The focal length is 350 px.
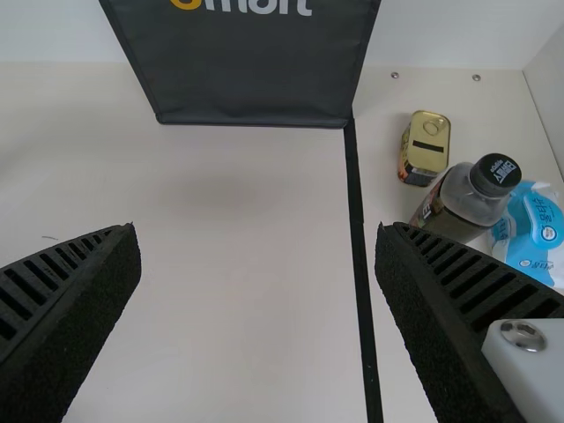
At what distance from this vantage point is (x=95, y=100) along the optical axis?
55.2cm

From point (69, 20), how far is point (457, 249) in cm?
63.9

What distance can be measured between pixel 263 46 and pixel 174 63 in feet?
0.377

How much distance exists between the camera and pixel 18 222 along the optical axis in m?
0.465

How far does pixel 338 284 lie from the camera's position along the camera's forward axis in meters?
0.438

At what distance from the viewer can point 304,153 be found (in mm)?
516

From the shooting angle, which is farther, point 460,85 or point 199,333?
point 460,85

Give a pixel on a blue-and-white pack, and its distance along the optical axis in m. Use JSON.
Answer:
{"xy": [538, 231], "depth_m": 0.402}

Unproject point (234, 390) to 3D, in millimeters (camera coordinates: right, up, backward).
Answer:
(-54, -202, -386)

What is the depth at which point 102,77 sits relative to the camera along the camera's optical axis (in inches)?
22.48

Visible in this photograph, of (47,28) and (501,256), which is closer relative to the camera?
(501,256)

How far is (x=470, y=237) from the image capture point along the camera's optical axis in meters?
0.373

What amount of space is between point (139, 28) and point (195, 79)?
0.292ft

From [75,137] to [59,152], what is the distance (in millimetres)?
32

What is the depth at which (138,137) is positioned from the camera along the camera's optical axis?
524 millimetres

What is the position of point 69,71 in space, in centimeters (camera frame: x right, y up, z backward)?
(-35.9, 23.5, -57.6)

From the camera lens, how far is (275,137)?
1.730ft

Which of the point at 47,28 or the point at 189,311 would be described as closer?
the point at 189,311
